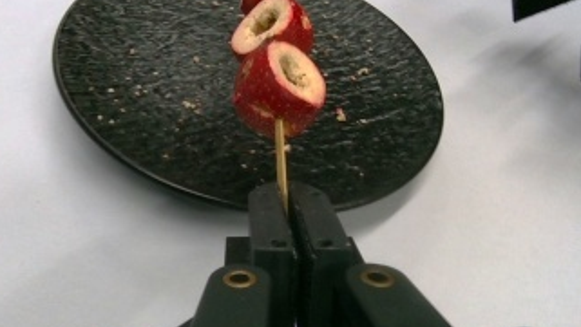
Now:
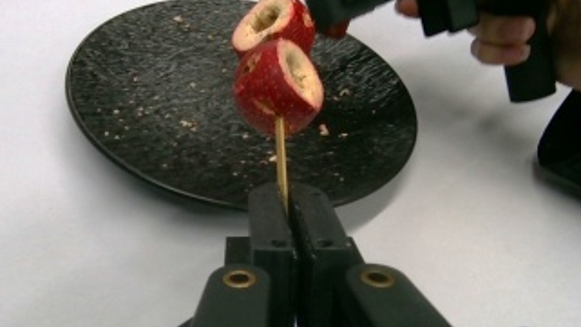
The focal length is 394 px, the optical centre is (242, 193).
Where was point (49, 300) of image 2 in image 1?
[37, 310]
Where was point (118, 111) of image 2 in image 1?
[113, 89]
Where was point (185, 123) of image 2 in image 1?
[188, 104]
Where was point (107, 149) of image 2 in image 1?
[101, 136]
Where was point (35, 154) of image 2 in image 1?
[19, 137]
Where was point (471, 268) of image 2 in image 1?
[495, 273]
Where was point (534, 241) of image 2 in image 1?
[562, 243]
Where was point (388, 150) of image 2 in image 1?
[411, 141]
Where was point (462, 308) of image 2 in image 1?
[485, 318]
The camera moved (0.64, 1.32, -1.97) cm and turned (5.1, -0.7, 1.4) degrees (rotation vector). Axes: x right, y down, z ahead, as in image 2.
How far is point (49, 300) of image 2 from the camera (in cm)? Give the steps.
Same point in image 1: (37, 310)
Lens distortion: small
Without the rotation = (37, 310) rotated by (-5.1, 0.7, -1.4) degrees = (40, 354)
Parallax in y = 354 - 300 = 54 px
Pixels from centre = 354 - 193 = 161 px
Depth = (focal length * move down - pixels from centre * move ahead) / parallax = (394 * 1.32 - 161 * (-1.97)) / 54 = (520.08 - (-317.17)) / 54 = 837.25 / 54 = 15.5 cm
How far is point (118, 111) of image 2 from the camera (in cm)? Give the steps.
Same point in image 1: (113, 89)
Lens distortion: small
Without the rotation = (113, 89) rotated by (-5.1, 0.7, -1.4) degrees = (119, 129)
Parallax in y = 129 - 111 = 18 px
Pixels from centre = 129 - 193 = -64 px
Depth = (focal length * move down - pixels from centre * move ahead) / parallax = (394 * 1.32 - (-64) * (-1.97)) / 18 = (520.08 - 126.08) / 18 = 394 / 18 = 21.9 cm
